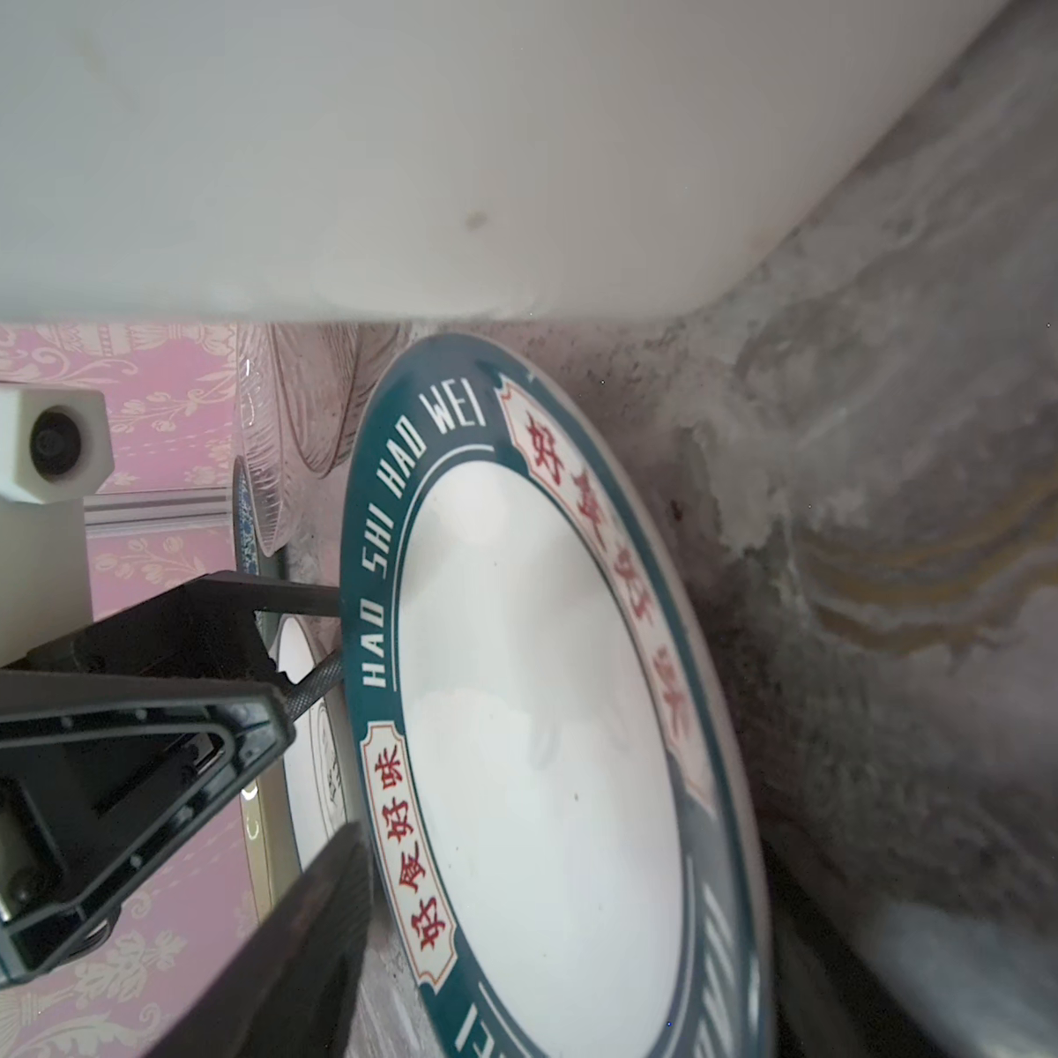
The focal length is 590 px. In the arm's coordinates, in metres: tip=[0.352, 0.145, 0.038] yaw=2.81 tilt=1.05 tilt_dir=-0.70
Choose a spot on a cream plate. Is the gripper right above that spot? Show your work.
Cream plate: at (555, 787)
Where the gripper would land: (640, 814)
Error right in the picture ~ -0.026 m
Error up in the picture ~ -0.009 m (as if seen from straight overhead; perspective puts the point's pixel above the landing spot)
Picture right, in the arm's axes = (cos(yaw), sin(yaw)) = (cos(2.81), sin(2.81)) = (-0.946, 0.326)
Picture up, in the arm's axes = (-sin(yaw), cos(yaw)) = (-0.326, -0.946)
Move = error right * picture right + error up * picture up = -0.026 * (-0.946, 0.326) + (-0.009) * (-0.326, -0.946) = (0.028, 0.000) m
New position = tip + move = (0.352, 0.145) + (0.028, 0.000) = (0.380, 0.145) m
Distance to move = sqrt(0.028**2 + 0.000**2) = 0.028 m
Lined up (within 0.02 m)? 0.028 >= 0.02, so no
